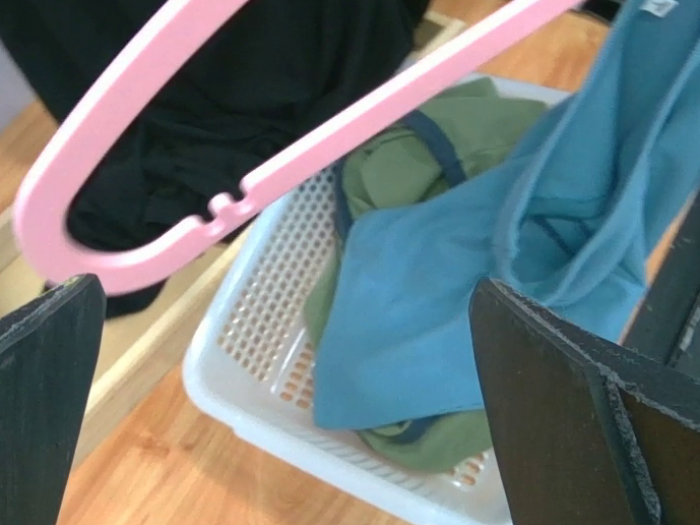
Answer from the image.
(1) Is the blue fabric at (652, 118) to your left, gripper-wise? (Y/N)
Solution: N
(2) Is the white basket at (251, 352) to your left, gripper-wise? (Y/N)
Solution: Y
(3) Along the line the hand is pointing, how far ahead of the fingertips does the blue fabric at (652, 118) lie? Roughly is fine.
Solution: 0.16 metres forward.
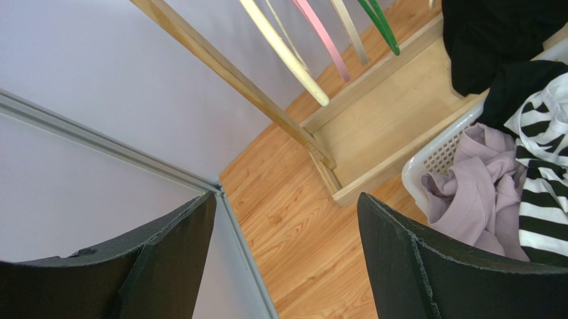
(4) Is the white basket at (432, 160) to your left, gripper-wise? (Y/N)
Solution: N
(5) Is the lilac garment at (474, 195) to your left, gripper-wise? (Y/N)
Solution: N
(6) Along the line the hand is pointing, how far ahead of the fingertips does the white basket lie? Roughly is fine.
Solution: 0.24 metres forward.
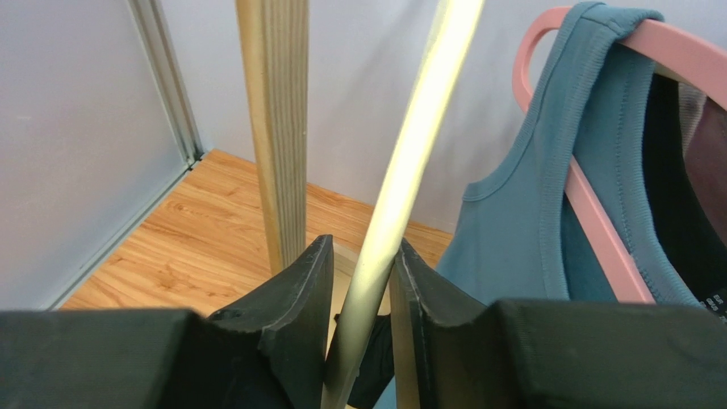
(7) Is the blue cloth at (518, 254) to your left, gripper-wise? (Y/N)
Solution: N
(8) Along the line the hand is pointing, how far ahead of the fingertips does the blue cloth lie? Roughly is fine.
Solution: 0.07 metres forward.
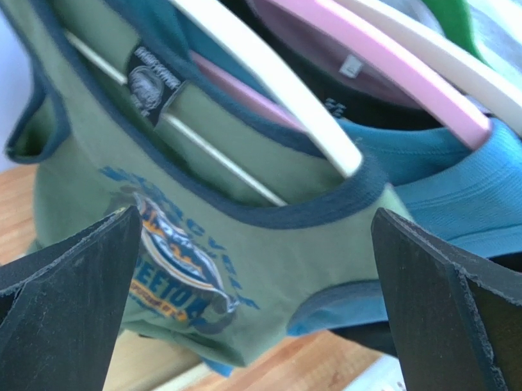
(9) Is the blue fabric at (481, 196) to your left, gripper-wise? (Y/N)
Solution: N
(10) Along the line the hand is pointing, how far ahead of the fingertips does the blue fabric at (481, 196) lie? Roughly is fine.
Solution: 0.05 metres forward.
